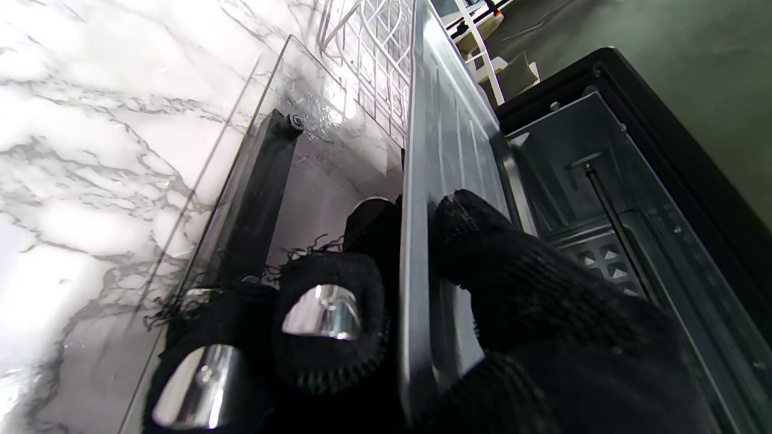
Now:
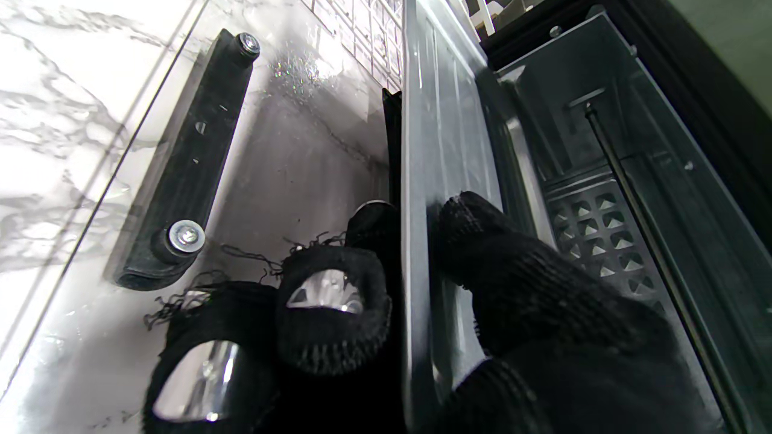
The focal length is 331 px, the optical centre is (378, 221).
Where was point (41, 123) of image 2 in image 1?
[135, 192]
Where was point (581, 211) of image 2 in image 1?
[587, 260]
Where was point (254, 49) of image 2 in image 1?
[300, 126]
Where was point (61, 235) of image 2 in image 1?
[147, 285]
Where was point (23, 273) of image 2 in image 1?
[119, 317]
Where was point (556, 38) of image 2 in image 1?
[556, 111]
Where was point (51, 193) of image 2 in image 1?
[140, 250]
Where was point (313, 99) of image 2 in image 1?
[341, 159]
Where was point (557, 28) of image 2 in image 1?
[556, 103]
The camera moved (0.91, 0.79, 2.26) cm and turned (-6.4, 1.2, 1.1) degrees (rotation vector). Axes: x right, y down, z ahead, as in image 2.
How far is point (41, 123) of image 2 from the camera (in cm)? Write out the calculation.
Match in image 1: (135, 192)
Lens distortion: small
With the camera's turn undone = (135, 192) rotated by (6.4, -1.2, -1.1) degrees = (119, 158)
Parallax in x = 119 - 41 = 78 px
Pixels from centre = 119 - 378 = -259 px
Depth = (focal length * move right - pixels from centre * move ahead) / parallax = (331 * 0.91 - (-259) * 2.26) / 78 = (301.21 - (-585.34)) / 78 = 886.55 / 78 = 11.4 cm
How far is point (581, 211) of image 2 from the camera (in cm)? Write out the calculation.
Match in image 1: (587, 260)
Lens distortion: small
With the camera's turn undone = (587, 260) rotated by (6.4, -1.2, -1.1) degrees = (577, 219)
Parallax in y = 219 - 211 = 8 px, too small to triangulate
Estimated depth ~ 31.9 cm
